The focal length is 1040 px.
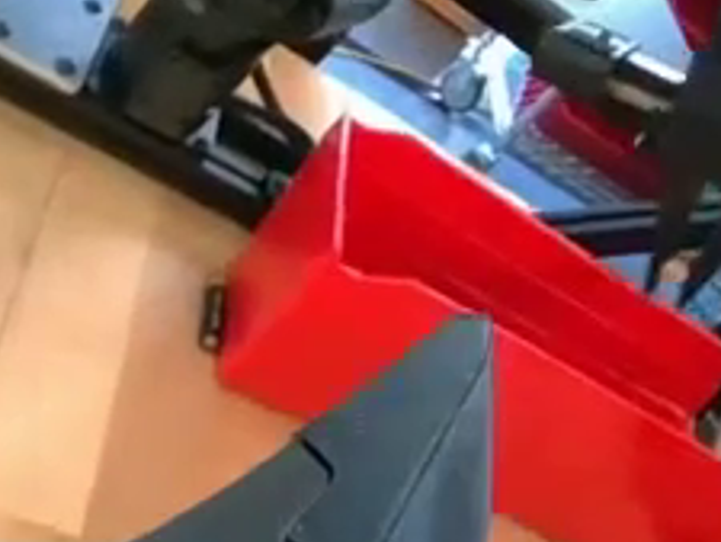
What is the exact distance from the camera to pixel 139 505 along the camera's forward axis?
39.4 centimetres

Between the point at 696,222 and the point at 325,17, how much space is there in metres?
0.18

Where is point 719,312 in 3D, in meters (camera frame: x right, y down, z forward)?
(0.213, 0.025, 0.598)

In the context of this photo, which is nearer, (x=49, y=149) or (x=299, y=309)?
(x=299, y=309)

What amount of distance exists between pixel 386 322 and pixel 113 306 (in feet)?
0.36

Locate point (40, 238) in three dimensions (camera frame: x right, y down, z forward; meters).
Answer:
(-0.126, -0.014, 0.440)

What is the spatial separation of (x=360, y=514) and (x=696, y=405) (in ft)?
1.82

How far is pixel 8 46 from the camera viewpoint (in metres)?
0.46

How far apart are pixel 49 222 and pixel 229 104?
12.5cm

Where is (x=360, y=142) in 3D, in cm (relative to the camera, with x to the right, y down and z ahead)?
(0.1, -6.1, 49.3)

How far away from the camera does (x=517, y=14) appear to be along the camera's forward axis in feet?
2.78

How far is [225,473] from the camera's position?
0.43 metres

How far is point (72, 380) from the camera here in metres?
0.41

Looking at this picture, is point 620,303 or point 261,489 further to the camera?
point 620,303

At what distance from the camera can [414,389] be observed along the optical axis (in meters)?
0.09

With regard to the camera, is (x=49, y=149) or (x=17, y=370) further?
(x=49, y=149)

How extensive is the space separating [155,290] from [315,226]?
0.08 metres

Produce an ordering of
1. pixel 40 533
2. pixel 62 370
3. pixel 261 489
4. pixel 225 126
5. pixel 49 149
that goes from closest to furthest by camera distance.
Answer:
1. pixel 261 489
2. pixel 40 533
3. pixel 62 370
4. pixel 49 149
5. pixel 225 126

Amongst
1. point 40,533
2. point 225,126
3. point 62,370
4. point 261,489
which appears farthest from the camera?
point 225,126

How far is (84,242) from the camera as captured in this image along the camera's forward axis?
0.46 metres

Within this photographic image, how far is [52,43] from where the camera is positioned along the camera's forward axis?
1.575 feet

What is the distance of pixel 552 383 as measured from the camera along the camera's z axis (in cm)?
44.8

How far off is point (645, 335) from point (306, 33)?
25.2 cm
